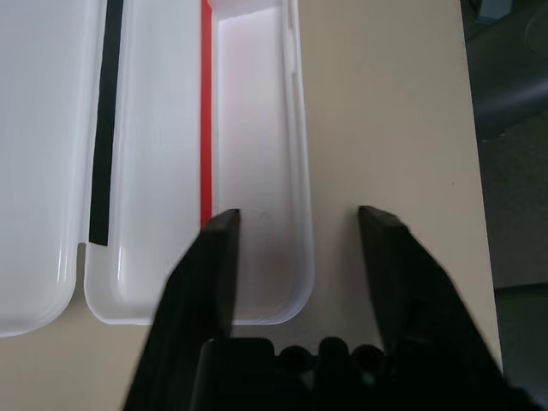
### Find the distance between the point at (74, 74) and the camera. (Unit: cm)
about 14.1 centimetres

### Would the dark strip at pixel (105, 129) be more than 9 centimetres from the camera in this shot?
yes

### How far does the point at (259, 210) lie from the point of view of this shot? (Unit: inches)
about 5.4 inches

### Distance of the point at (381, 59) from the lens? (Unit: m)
about 0.149 metres

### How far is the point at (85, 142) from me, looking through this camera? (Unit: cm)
about 13.9 centimetres

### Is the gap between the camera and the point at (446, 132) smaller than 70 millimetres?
no

